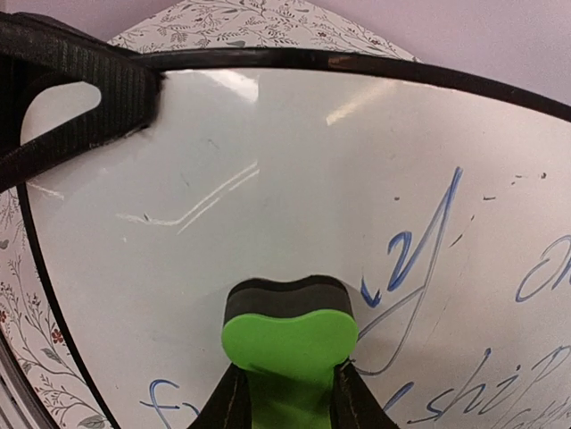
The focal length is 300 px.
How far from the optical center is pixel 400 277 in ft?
0.30

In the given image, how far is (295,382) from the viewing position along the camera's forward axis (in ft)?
0.26

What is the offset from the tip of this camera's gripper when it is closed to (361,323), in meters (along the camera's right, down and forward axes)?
(0.024, -0.015, 0.003)

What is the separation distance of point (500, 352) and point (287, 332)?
109 mm

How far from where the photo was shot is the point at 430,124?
7.4 cm

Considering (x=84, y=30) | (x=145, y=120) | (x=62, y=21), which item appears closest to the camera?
(x=145, y=120)

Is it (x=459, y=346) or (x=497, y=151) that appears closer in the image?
(x=497, y=151)

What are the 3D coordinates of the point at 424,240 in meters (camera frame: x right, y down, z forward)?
(0.042, 0.009, 0.086)

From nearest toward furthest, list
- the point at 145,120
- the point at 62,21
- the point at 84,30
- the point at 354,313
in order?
the point at 145,120, the point at 354,313, the point at 62,21, the point at 84,30

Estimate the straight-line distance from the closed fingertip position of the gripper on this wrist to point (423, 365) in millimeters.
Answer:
58

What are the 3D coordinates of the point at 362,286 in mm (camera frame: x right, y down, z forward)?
(24, 23, 91)

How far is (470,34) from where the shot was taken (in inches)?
14.08

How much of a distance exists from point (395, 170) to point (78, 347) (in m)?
0.15

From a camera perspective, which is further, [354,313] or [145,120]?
[354,313]

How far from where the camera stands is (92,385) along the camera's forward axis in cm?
11.4

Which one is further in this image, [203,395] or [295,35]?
[295,35]

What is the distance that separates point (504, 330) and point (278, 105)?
12.6cm

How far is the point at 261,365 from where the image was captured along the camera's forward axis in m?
0.08

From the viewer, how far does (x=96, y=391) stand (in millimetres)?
115

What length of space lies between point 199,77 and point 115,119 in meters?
0.03

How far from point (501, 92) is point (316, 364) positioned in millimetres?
95

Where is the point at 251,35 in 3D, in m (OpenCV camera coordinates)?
(-0.058, -0.289, 0.436)

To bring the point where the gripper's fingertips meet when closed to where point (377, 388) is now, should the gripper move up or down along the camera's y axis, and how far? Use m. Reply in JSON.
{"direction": "down", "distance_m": 0.022}

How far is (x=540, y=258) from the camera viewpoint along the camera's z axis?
8.9 centimetres

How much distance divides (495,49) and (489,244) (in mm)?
447

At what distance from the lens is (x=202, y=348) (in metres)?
0.10

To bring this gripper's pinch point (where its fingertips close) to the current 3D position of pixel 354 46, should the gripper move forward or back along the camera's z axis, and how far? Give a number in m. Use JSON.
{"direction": "forward", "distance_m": 0.347}
